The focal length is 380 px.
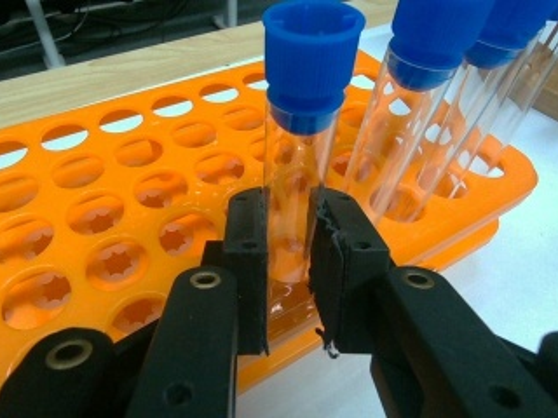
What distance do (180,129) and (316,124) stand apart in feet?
0.334

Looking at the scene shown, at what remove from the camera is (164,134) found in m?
0.146

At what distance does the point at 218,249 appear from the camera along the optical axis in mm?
86

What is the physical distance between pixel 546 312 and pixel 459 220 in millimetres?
72

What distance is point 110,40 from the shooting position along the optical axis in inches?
62.45

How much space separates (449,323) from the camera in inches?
2.41

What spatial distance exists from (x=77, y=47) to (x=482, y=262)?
5.835ft

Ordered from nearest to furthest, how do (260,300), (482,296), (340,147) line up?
(260,300)
(340,147)
(482,296)

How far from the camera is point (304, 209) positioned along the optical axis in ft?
0.257

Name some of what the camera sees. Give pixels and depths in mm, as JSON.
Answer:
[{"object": "tube", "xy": [300, 148], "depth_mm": 66}, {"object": "orange rack", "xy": [58, 216], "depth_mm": 116}]

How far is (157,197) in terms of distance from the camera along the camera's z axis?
0.130 m

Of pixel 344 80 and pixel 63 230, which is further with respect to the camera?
pixel 63 230

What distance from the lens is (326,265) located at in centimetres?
8.1

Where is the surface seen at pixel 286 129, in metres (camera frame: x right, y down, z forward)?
(0.001, -0.013, 0.063)

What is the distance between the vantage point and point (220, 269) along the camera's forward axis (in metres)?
0.073

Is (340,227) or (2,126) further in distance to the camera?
(2,126)

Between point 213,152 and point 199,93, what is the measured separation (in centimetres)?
4.2

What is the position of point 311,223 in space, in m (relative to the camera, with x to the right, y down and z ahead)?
(0.007, 0.003, 0.082)
